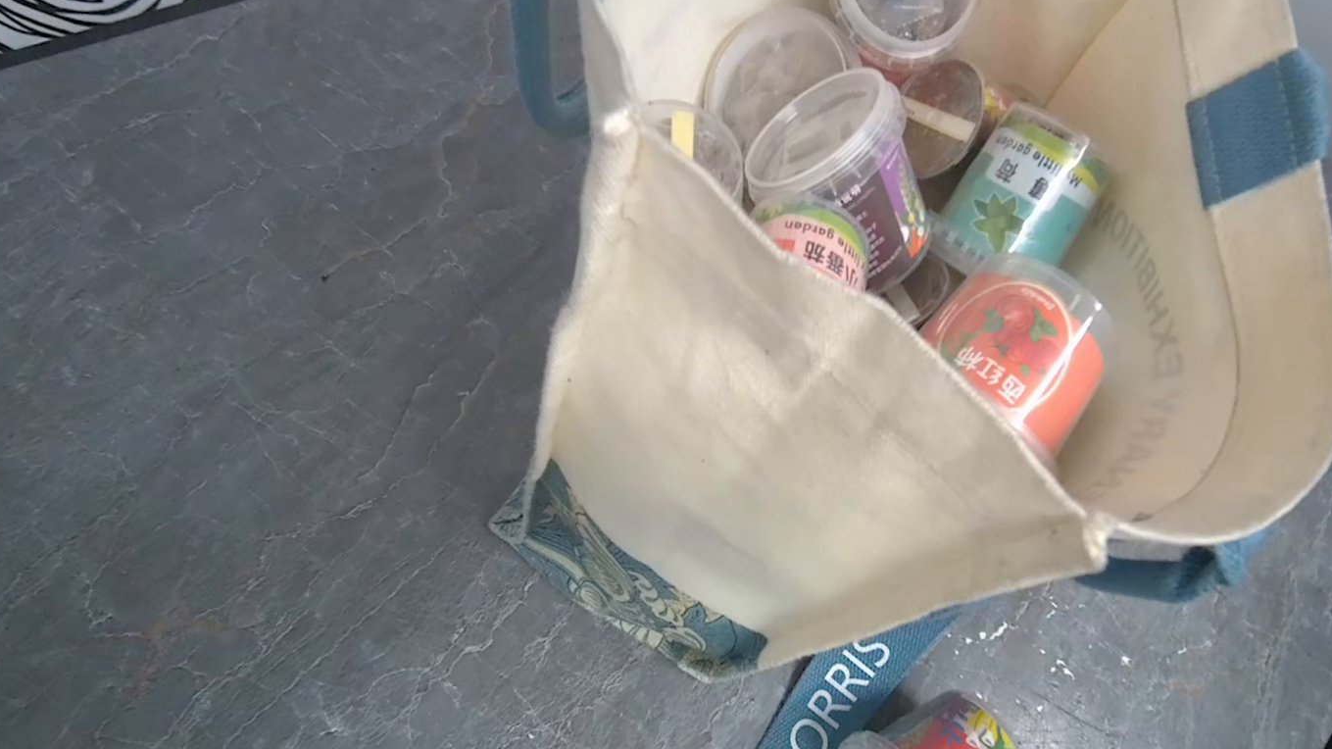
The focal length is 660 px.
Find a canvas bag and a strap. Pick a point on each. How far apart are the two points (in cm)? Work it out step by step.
Canvas bag: pixel (781, 489), depth ≈ 16.6 cm
Strap: pixel (1258, 122), depth ≈ 22.6 cm
Difference across the image ≈ 20.2 cm
Depth difference = 22.6 - 16.6 = 6.0 cm
Straight-line distance = √(difference across the image² + depth difference²) = √(20.2² + 6.0²) = 21.1 cm
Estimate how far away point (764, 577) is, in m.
0.21
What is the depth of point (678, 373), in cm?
15.5
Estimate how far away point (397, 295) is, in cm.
34.3
